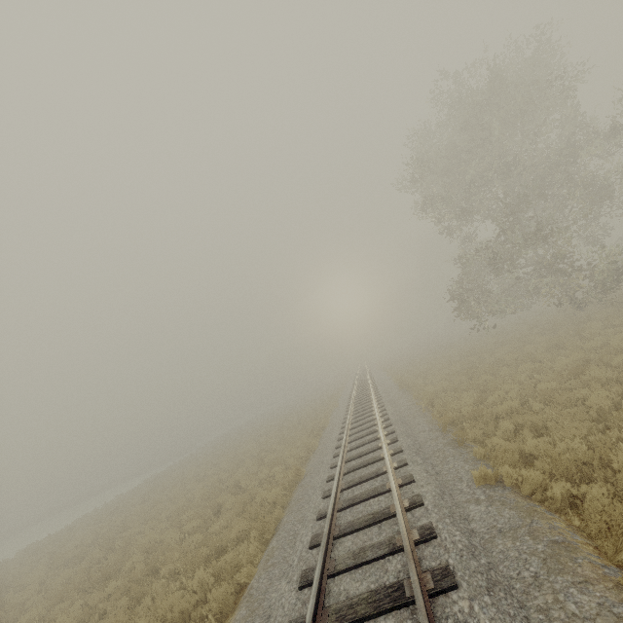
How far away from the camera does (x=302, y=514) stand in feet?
27.8

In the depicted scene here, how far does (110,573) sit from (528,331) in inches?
1023

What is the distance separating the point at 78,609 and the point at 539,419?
1440 centimetres

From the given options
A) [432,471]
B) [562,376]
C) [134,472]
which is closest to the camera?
[432,471]

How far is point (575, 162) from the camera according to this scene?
55.4 feet

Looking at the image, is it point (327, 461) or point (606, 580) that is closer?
point (606, 580)

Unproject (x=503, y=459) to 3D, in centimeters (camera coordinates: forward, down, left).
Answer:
(668, 319, -413)

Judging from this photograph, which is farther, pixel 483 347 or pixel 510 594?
pixel 483 347

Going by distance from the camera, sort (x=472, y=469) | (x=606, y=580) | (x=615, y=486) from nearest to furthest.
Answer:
(x=606, y=580) → (x=615, y=486) → (x=472, y=469)

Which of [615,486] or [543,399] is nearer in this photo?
[615,486]

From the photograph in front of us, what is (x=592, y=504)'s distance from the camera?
467cm

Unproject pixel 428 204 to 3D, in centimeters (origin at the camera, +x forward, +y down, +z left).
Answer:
(2019, -691, -760)

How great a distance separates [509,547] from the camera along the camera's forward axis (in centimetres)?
442

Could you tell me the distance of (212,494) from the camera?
589 inches

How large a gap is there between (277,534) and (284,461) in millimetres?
8112

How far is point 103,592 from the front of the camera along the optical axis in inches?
382

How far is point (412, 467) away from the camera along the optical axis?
7.93 meters

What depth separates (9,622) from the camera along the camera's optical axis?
34.9ft

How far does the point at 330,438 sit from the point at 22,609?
1321 cm

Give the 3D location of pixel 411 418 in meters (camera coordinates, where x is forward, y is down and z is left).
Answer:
(12.93, 4.42, -4.14)

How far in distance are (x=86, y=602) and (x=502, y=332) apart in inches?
1172
